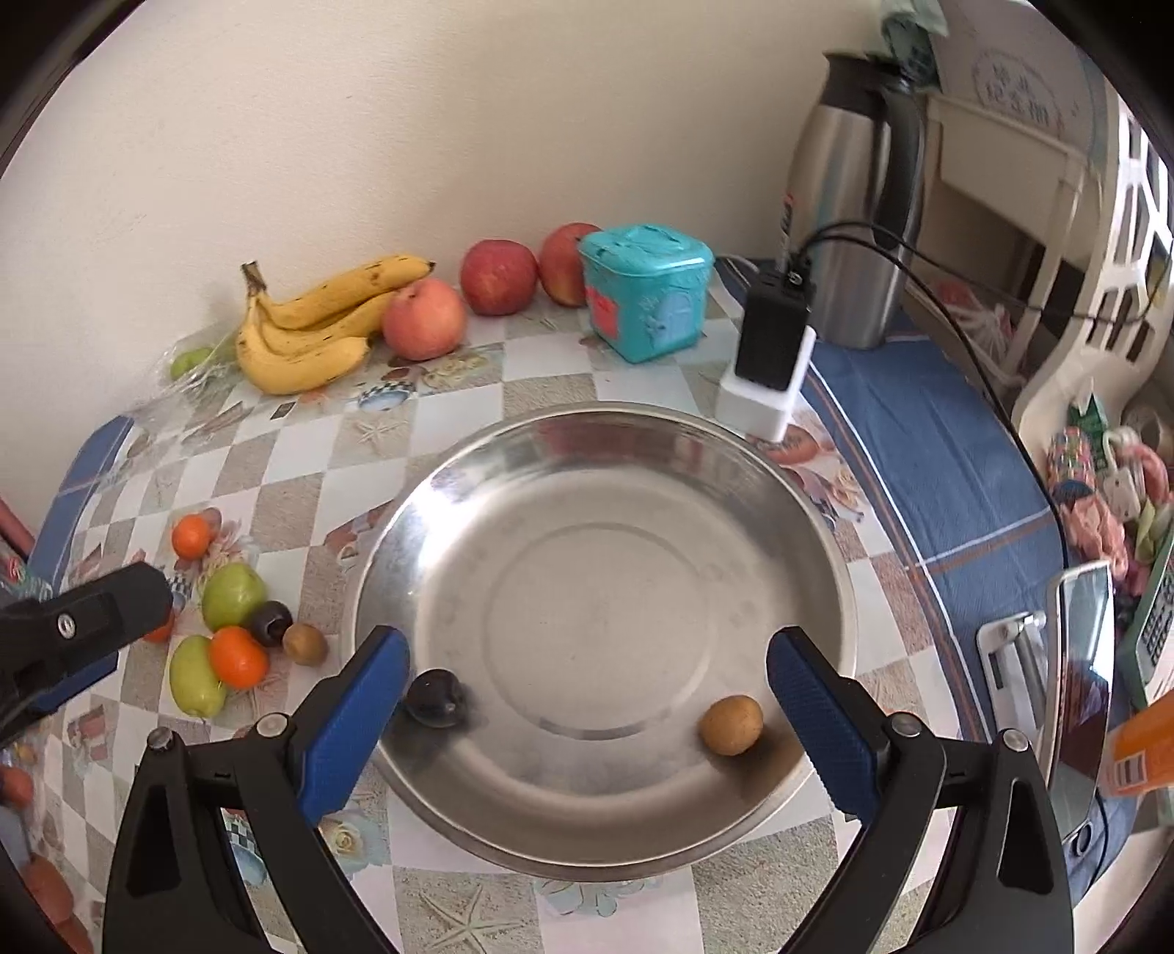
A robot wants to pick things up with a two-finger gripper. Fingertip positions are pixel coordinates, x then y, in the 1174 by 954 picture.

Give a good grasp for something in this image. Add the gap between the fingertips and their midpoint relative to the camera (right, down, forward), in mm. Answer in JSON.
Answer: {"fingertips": [[294, 682], [328, 615]], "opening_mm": 44, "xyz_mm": [-150, 79, 205]}

